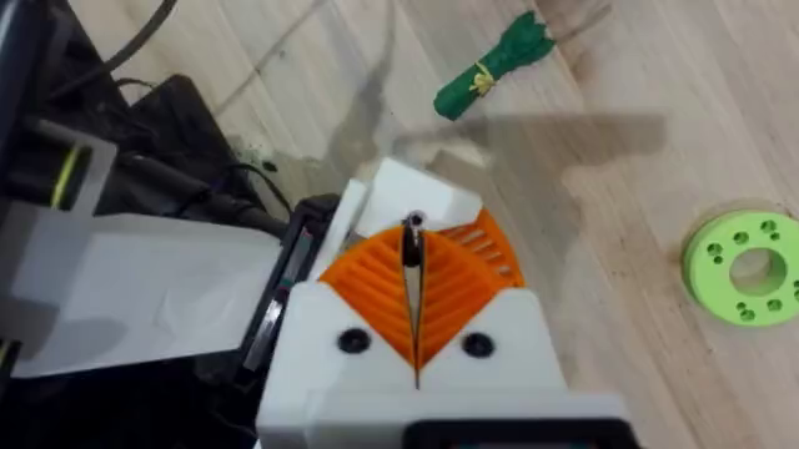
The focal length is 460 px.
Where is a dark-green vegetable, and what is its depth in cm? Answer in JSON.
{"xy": [492, 65], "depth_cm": 34.5}
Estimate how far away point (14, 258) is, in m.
0.132
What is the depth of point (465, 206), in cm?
21.0
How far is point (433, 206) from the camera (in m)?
0.210
